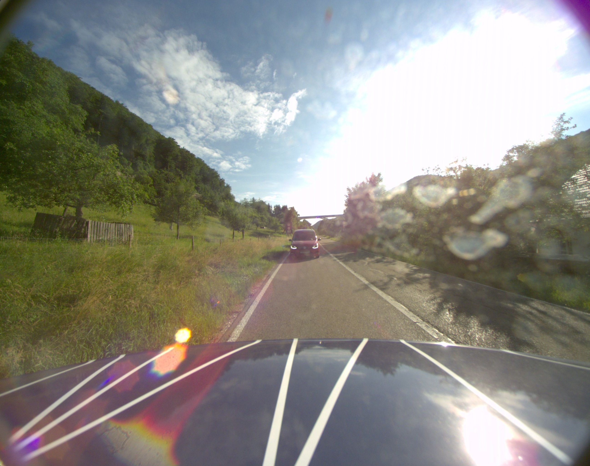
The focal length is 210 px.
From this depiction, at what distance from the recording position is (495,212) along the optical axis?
9087 millimetres

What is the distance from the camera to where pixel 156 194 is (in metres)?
53.8

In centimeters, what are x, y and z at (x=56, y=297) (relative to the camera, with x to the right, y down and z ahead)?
(-420, 108, 364)

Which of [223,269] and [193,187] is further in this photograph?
[193,187]

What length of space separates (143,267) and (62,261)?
69.6 inches

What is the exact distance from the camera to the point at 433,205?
17.1 meters

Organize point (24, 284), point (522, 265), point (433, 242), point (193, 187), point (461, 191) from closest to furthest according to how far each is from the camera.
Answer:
point (24, 284), point (522, 265), point (461, 191), point (433, 242), point (193, 187)

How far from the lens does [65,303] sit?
353cm

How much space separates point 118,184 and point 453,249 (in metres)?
15.0

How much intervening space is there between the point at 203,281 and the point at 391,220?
48.6 feet

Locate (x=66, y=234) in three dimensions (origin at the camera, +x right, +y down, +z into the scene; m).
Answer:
(-9.14, -0.05, 8.25)

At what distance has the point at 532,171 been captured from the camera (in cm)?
1082

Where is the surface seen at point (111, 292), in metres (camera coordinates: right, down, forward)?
(-3.49, 1.08, 3.92)

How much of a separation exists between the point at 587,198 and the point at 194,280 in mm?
19130

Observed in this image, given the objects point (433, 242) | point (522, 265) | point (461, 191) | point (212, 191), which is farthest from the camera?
point (212, 191)

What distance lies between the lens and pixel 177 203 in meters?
16.6

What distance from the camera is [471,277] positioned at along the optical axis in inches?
256

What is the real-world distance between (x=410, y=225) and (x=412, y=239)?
3.38m

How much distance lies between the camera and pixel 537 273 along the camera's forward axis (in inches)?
294

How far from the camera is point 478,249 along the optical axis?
8585mm

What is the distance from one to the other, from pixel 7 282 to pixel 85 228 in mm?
5539

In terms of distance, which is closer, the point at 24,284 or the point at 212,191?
the point at 24,284

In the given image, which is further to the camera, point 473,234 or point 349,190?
point 349,190
